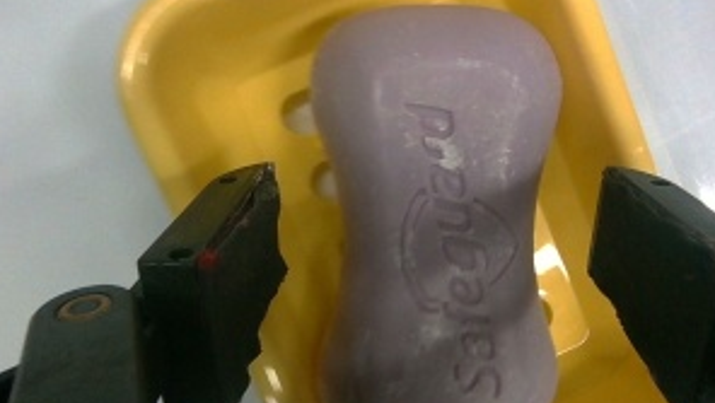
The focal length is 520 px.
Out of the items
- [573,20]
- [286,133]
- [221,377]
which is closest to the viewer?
[221,377]

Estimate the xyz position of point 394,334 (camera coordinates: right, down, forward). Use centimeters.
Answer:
(0.6, 2.2, 8.6)

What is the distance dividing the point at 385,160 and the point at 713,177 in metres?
0.11

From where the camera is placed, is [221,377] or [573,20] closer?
[221,377]

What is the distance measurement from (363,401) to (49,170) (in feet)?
0.32

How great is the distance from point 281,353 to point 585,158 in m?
0.08

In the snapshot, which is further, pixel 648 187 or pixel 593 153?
pixel 593 153

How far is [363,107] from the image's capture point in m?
0.08

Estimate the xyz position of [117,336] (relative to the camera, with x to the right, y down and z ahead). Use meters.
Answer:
(-0.028, 0.016, 0.063)

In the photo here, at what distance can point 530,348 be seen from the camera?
0.09 metres

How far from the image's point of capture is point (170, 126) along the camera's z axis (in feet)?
0.33

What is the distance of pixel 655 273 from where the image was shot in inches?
3.04

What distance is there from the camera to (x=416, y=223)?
84mm

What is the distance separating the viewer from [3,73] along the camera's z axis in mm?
129

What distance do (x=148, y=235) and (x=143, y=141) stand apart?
43mm

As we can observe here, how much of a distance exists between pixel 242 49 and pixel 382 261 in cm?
6.1

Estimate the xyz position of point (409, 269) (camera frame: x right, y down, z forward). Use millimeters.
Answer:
(9, 11, 85)

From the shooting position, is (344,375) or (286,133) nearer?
(344,375)

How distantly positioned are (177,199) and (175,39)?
0.03m

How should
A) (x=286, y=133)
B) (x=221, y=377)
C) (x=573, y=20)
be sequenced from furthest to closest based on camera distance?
(x=286, y=133), (x=573, y=20), (x=221, y=377)

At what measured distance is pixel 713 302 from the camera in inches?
2.59

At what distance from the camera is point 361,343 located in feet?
0.29

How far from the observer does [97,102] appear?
0.13 meters
